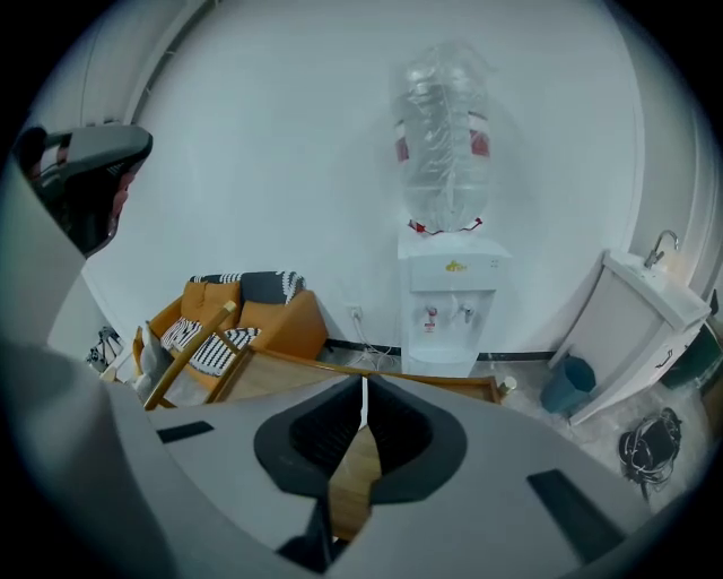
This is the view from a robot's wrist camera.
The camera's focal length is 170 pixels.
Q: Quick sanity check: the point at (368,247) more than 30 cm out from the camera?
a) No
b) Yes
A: b
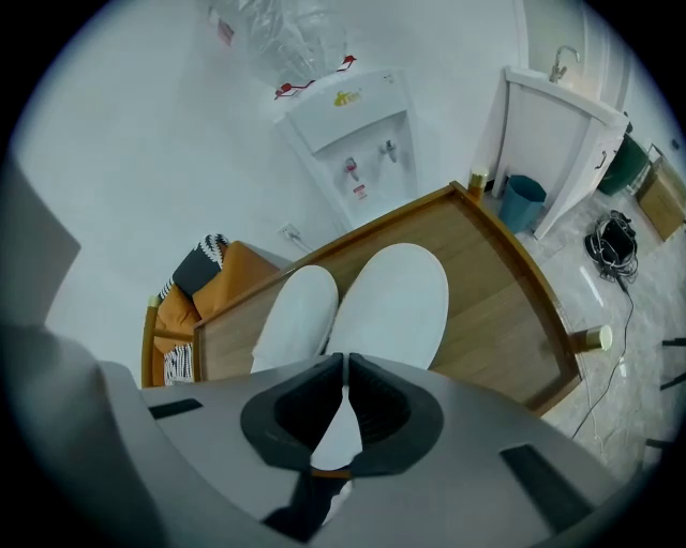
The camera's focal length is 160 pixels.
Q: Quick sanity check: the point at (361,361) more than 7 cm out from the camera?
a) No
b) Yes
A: b
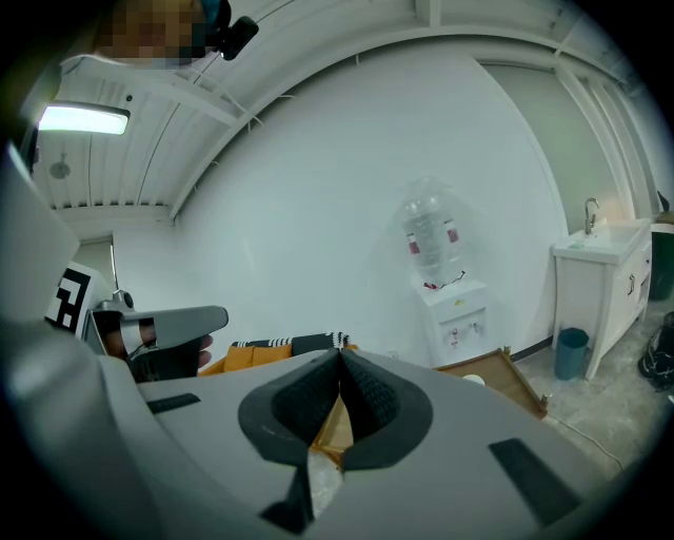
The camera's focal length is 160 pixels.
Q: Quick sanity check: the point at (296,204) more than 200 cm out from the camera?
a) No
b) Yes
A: a
